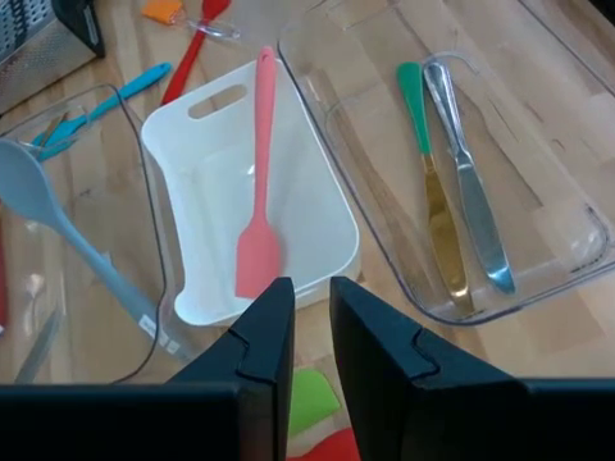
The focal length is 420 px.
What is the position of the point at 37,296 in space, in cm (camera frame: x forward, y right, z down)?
(41.6, -28.2, 6.9)

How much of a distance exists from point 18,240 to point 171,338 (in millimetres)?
248

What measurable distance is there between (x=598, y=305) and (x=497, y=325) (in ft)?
0.218

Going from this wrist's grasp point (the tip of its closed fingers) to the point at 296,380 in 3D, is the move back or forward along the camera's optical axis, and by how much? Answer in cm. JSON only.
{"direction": "forward", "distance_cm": 21.7}

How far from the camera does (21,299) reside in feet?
1.376

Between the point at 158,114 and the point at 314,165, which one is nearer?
the point at 158,114

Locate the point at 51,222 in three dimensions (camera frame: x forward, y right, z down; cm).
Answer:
(35.4, -22.7, -0.7)

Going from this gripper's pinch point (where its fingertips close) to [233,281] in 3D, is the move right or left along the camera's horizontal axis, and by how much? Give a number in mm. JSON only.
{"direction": "left", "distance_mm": 68}

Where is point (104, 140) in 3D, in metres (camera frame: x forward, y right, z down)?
(0.469, -0.237, -0.105)

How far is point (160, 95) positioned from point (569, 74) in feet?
1.327

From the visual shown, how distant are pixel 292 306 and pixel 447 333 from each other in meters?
0.258

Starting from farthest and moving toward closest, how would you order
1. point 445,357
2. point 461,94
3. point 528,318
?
point 461,94 → point 528,318 → point 445,357

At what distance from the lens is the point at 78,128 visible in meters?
0.486

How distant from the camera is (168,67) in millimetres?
475

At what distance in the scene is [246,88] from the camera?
1.228ft

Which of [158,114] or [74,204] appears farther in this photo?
[74,204]

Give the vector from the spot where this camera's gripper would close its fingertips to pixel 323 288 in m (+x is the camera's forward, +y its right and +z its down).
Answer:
(0.192, 0.008, 0.024)

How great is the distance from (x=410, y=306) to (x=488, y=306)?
0.055 meters

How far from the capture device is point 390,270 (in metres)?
0.340

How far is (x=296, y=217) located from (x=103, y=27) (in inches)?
16.17

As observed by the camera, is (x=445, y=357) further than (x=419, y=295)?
No

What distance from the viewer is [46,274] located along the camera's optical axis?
1.386 ft

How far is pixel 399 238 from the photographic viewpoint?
347 mm

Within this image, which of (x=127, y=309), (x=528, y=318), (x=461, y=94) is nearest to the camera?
(x=528, y=318)

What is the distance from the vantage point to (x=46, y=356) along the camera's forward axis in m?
0.389

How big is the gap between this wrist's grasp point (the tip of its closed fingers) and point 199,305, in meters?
0.217

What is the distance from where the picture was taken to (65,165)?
1.543ft
